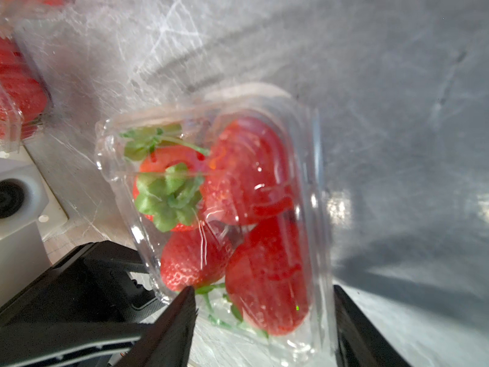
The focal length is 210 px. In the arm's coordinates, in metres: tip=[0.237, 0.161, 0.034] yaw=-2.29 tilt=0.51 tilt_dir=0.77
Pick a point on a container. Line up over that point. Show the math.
Container: pixel (24, 105)
Where the gripper would land: (263, 296)
Offset right in the image ~ -0.225 m
Offset up in the image ~ 0.067 m
Image right, in the arm's axes = (cos(yaw), sin(yaw)) = (cos(-2.29), sin(-2.29)) = (-0.659, -0.752)
Image up, in the arm's axes = (-sin(yaw), cos(yaw)) = (0.752, -0.659)
Move = offset right * image right + offset up * image up = -0.225 * (-0.659, -0.752) + 0.067 * (0.752, -0.659) = (0.199, 0.125) m
Goal = tip + move = (0.237, 0.161) + (0.199, 0.125) = (0.436, 0.286) m
Distance to move = sqrt(0.199**2 + 0.125**2) = 0.235 m
Lined up before moving (within 0.02 m)? 0.235 >= 0.02, so no
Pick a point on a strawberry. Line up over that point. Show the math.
Strawberry: pixel (265, 277)
Where the gripper would land: (263, 296)
Offset right in the image ~ 0.004 m
Offset up in the image ~ 0.020 m
Image right, in the arm's axes = (cos(yaw), sin(yaw)) = (cos(-2.29), sin(-2.29)) = (-0.659, -0.752)
Image up, in the arm's axes = (-sin(yaw), cos(yaw)) = (0.752, -0.659)
Move = offset right * image right + offset up * image up = 0.004 * (-0.659, -0.752) + 0.020 * (0.752, -0.659) = (0.012, -0.016) m
Goal = tip + move = (0.237, 0.161) + (0.012, -0.016) = (0.249, 0.145) m
Distance to move = sqrt(0.012**2 + (-0.016)**2) = 0.02000 m
Lined up before moving (within 0.02 m)? 0.02000 >= 0.02, so no
